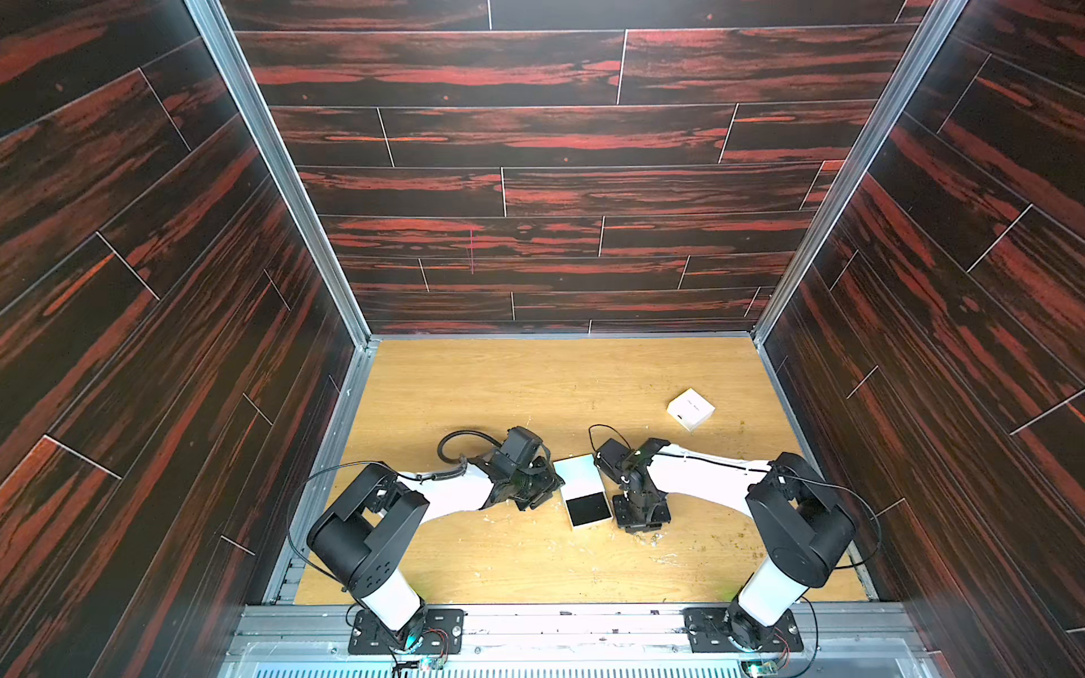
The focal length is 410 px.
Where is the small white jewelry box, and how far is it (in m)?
(692, 409), 1.026 m
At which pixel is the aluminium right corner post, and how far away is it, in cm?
(828, 215), 93.1 cm
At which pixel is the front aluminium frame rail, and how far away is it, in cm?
(892, 630), 76.8 cm
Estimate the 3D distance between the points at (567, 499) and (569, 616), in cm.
21.6
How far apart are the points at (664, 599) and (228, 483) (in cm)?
82.8
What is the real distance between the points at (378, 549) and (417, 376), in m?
0.728
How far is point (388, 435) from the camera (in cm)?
102.0
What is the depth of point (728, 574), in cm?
82.5
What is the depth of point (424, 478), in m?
0.545
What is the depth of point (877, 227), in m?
0.820
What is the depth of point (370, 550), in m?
0.459
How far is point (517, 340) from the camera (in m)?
1.220
